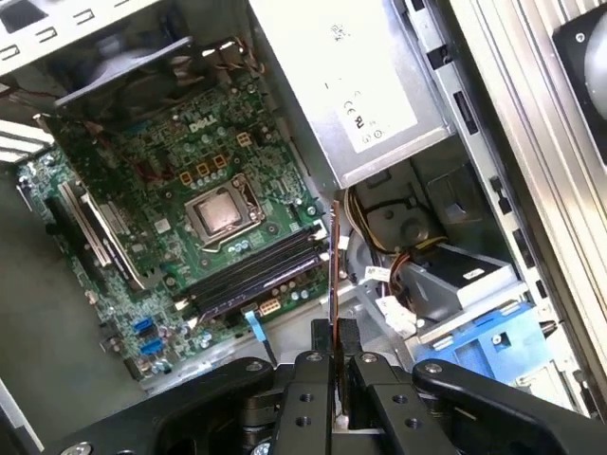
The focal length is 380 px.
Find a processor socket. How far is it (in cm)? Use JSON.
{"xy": [224, 212], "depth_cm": 36.7}
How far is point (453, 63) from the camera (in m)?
0.219
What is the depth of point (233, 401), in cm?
10.1
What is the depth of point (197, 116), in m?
0.362
